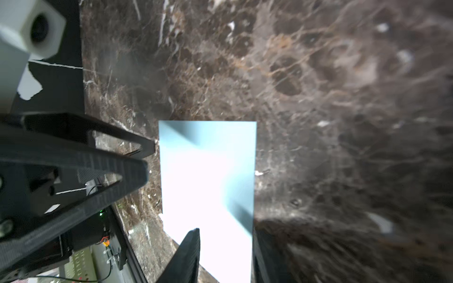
**Question:** Which vertical way does the arm shift, in its camera's picture, to aim straight at the light blue sheet at (206, 149)?
**Answer:** up

**Question:** Give the along-axis distance from the fingertip plane to the light blue sheet at (206, 149). Give it in cm. Leave out the unit.
**Answer:** 4.5

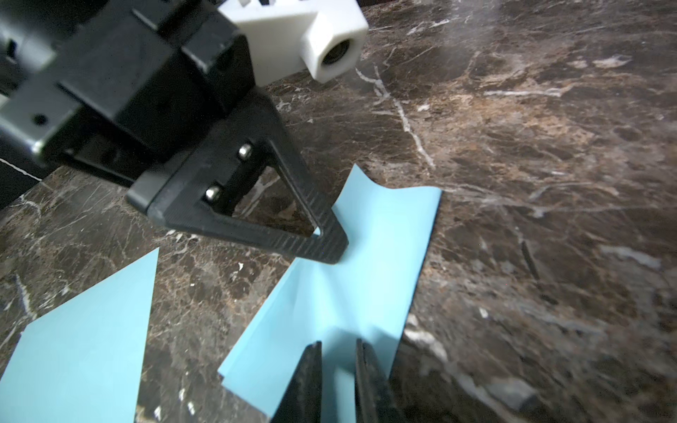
**Question:** Which vertical way does the arm shift, in its camera's picture, to aim straight at the paper at (71, 376)?
**Answer:** down

**Question:** Give the along-axis distance from the fingertip plane to the paper at (71, 376). Give it in cm. Leave out the unit.
**Answer:** 2.5

